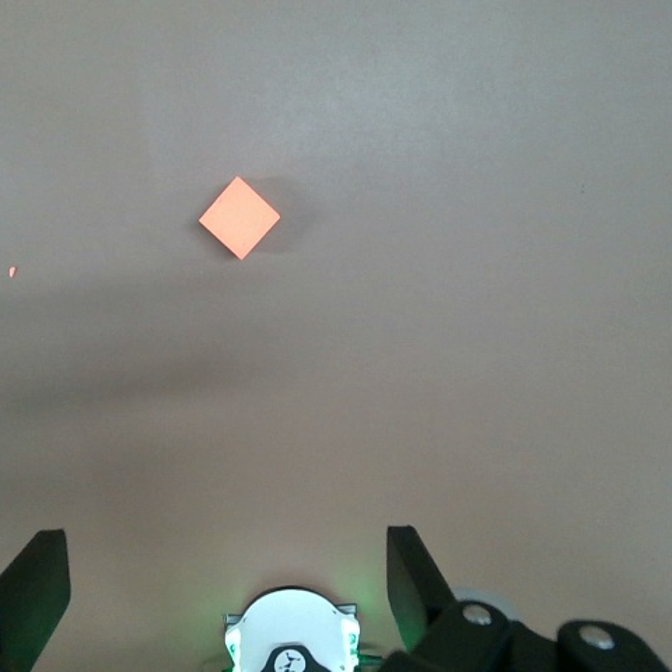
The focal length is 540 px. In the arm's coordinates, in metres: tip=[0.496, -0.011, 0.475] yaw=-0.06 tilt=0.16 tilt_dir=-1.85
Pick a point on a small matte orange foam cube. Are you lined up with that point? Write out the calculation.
Small matte orange foam cube: pixel (240, 217)
Going straight down, the gripper lands at: (264, 277)
Error right in the picture ≈ -0.022 m
Error up in the picture ≈ 0.072 m
Picture right, in the arm's axes = (cos(yaw), sin(yaw)) = (cos(-0.06), sin(-0.06)) = (0.998, -0.060)
Picture up, in the arm's axes = (-sin(yaw), cos(yaw)) = (0.060, 0.998)
Move = error right × picture right + error up × picture up = -0.022 × (0.998, -0.060) + 0.072 × (0.060, 0.998) = (-0.018, 0.073) m
Goal = tip + move = (0.496, -0.011) + (-0.018, 0.073) = (0.478, 0.062) m
Length of the move = √((-0.018)² + 0.073²) = 0.075 m
Lined up (within 0.02 m)? 0.075 ≥ 0.02, so no
